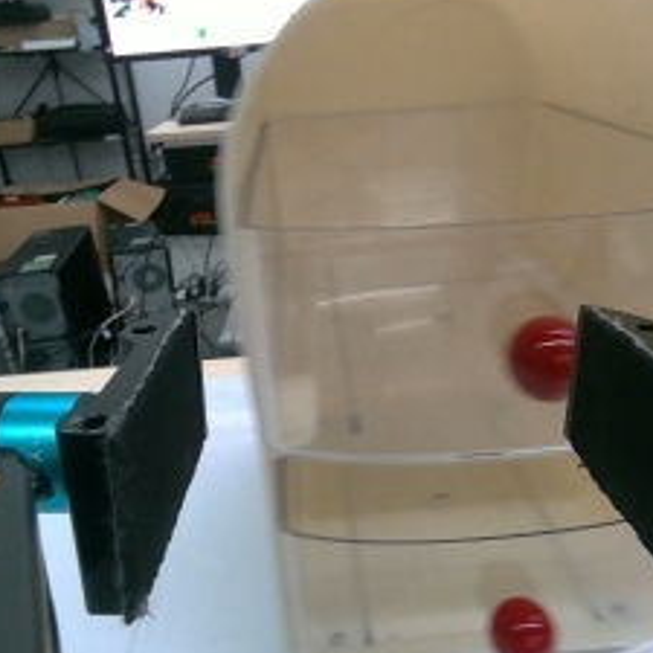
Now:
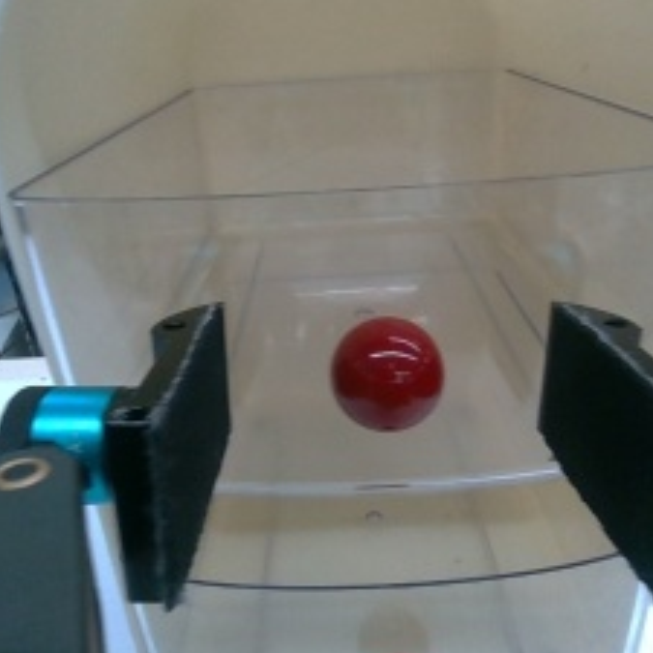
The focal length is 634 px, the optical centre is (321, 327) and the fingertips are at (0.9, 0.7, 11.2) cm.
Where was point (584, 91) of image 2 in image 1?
[635, 128]
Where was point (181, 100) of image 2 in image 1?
[266, 132]
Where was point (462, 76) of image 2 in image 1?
[505, 109]
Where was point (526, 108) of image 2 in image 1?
[569, 140]
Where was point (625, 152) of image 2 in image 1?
out of view
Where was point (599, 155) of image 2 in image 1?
[651, 184]
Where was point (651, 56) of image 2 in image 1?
out of view
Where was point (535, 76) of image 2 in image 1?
[580, 112]
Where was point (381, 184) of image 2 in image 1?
[431, 204]
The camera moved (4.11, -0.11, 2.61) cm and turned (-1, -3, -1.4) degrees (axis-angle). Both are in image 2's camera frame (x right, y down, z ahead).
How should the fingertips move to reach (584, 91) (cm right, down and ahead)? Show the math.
In image 1: (635, 128)
Lens distortion: small
With the camera's turn undone = (635, 128) rotated by (1, 3, 1.4) degrees = (685, 118)
Disparity in x = 685 - 584 = 101 px
Pixels from centre = 685 - 321 = 364 px
Depth = (focal length * move right - pixels from centre * move ahead) / disparity = (634 * 4.11 - 364 * 2.61) / 101 = (2605.74 - 950.04) / 101 = 1655.7 / 101 = 16.4 cm
Right of the camera = (x - centre x) * depth / focal length = (584 - 321) * 16.4 / 634 = 6.8 cm
Down from the camera = (y - centre y) * depth / focal length = (91 - 327) * 16.4 / 634 = -6.1 cm
From the fingertips = (right, down, depth) - fingertips = (6.8, -6.1, 16.4) - (0.9, 0.7, 11.2) = (5.9, -6.8, 5.2) cm
Between the fingers? no
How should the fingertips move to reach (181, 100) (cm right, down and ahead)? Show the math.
In image 1: (266, 132)
Lens distortion: small
With the camera's turn undone = (266, 132) rotated by (1, 3, 1.4) degrees = (304, 120)
Disparity in x = 304 - 181 = 123 px
Pixels from centre = 304 - 321 = -17 px
Depth = (focal length * move right - pixels from centre * move ahead) / disparity = (634 * 4.11 - (-17) * 2.61) / 123 = (2605.74 - (-44.37)) / 123 = 2650.11 / 123 = 21.5 cm
Right of the camera = (x - centre x) * depth / focal length = (181 - 321) * 21.5 / 634 = -4.7 cm
Down from the camera = (y - centre y) * depth / focal length = (100 - 327) * 21.5 / 634 = -7.7 cm
From the fingertips = (right, down, depth) - fingertips = (-4.7, -7.7, 21.5) - (0.9, 0.7, 11.2) = (-5.6, -8.4, 10.3) cm
Between the fingers? no
